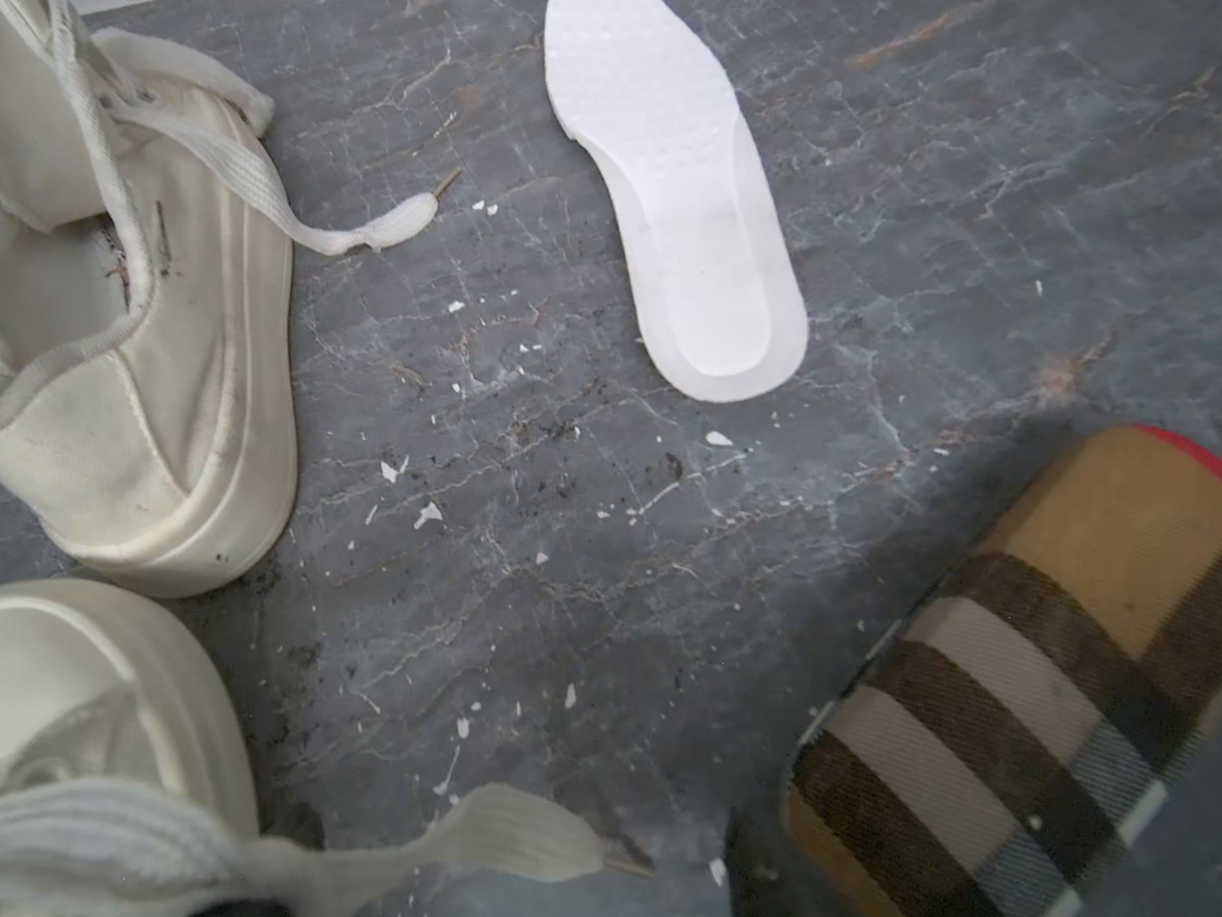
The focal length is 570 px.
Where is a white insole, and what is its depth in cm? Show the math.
Position in the image: (699, 219)
Edges: (615, 212), (760, 157)
Span in pixels = sqrt((760 - 615)^2 + (212 - 157)^2) = 155 px
True span: about 6.5 cm
Distance from the camera = focal length * true span / span in pixels = 570 * 6.5 / 155 = 23.9 cm
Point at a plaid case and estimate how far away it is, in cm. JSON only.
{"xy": [1050, 699], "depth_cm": 13.9}
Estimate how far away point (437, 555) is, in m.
0.207
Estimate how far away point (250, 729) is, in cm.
19.4
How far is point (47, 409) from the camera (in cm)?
14.3
